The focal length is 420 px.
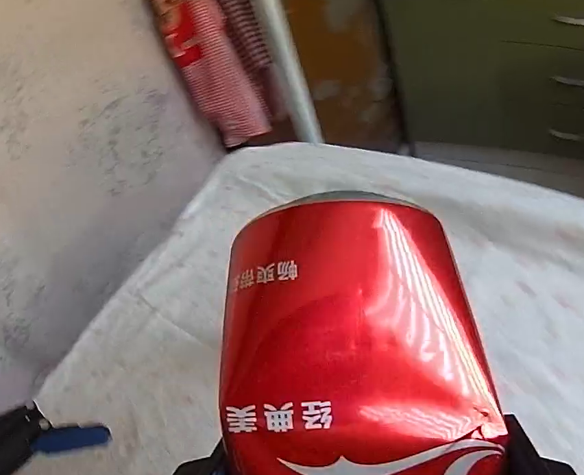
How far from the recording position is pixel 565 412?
0.185 meters

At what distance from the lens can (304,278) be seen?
0.097 metres

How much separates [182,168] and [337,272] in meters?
1.153

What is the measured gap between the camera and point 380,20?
135.6 cm

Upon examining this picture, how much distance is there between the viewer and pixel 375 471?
0.242ft

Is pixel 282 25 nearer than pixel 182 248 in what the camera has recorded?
No

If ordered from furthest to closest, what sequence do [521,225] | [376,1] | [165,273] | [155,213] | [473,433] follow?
[376,1] > [155,213] > [165,273] > [521,225] > [473,433]

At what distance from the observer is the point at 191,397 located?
0.287 meters

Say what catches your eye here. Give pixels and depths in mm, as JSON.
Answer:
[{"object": "dented red cola can", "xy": [361, 417], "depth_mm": 80}]

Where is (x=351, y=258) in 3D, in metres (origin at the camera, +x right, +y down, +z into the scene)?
(0.014, 0.005, 0.098)

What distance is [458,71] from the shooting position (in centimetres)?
130.8

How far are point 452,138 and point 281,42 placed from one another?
33.12 inches

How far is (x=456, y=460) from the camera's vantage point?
0.074 meters

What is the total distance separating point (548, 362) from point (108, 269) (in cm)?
104.1

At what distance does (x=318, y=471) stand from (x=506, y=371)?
191 mm

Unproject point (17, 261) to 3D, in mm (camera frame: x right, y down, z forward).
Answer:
(-637, 19, 823)

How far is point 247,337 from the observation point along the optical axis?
0.315 feet

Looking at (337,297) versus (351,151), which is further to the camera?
(351,151)
